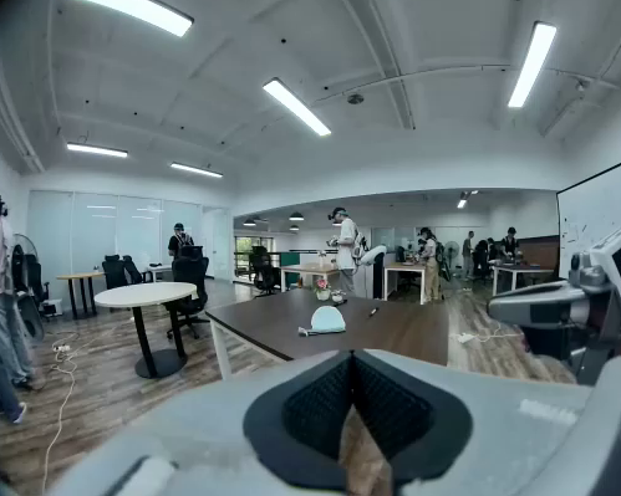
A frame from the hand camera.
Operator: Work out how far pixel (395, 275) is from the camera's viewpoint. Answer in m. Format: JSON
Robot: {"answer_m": 3.875}
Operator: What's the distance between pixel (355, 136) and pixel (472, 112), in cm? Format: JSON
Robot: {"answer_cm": 220.0}
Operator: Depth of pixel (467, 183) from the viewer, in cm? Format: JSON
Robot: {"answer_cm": 226.5}
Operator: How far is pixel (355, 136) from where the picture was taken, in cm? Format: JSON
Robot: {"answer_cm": 340.2}
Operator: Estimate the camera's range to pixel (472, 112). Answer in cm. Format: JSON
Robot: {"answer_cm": 200.3}
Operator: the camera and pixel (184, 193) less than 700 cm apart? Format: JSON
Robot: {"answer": true}
